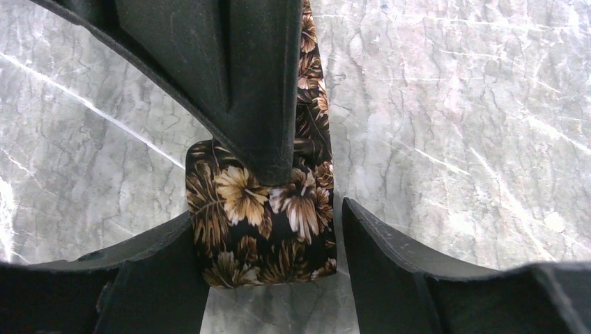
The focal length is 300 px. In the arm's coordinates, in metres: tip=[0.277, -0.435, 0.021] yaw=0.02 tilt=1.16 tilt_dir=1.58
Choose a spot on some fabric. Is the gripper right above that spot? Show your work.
Fabric: at (265, 241)
Where the gripper would land: (282, 204)
Gap right in the picture ≈ -0.005 m
Gap up in the picture ≈ -0.020 m
Picture right, in the arm's axes = (cos(yaw), sin(yaw)) = (cos(0.02), sin(0.02)) = (1.000, 0.020)
Picture up, in the arm's axes = (-sin(yaw), cos(yaw)) = (-0.020, 1.000)
Move = gap right * picture right + gap up * picture up = -0.005 * (1.000, 0.020) + (-0.020) * (-0.020, 1.000) = (-0.005, -0.020) m
Target = tip + move = (0.277, -0.435) + (-0.005, -0.020) = (0.272, -0.455) m
Distance to move = sqrt((-0.005)^2 + (-0.020)^2) = 0.021 m
Lined up (within 0.02 m)? 0.021 >= 0.02, so no
